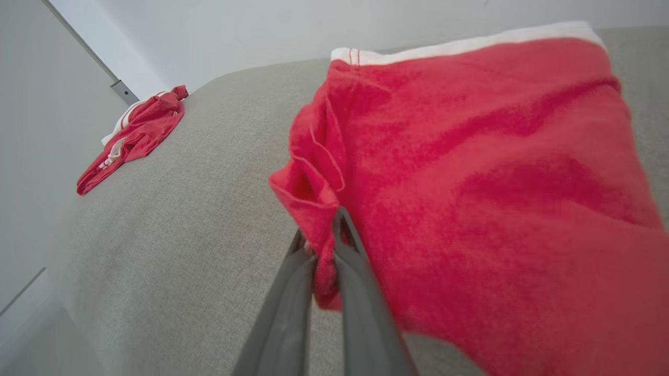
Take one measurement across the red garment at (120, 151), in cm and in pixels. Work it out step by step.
Real size ≈ 29.3 cm
Edge pixels: (78, 193), (185, 87)
Apparent size = √((185 - 78)² + (193 - 87)²) = 151 px
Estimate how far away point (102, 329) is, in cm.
20.7
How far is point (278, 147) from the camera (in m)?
0.251
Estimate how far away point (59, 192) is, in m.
0.832
